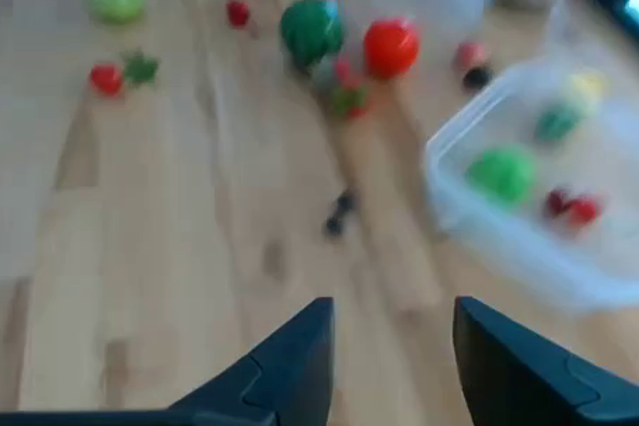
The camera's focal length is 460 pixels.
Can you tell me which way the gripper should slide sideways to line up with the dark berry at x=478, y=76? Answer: right
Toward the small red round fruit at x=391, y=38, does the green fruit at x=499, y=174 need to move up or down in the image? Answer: up
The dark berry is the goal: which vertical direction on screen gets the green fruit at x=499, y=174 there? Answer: up
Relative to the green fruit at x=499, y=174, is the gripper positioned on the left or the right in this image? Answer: left
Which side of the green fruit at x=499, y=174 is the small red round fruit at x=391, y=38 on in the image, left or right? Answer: left
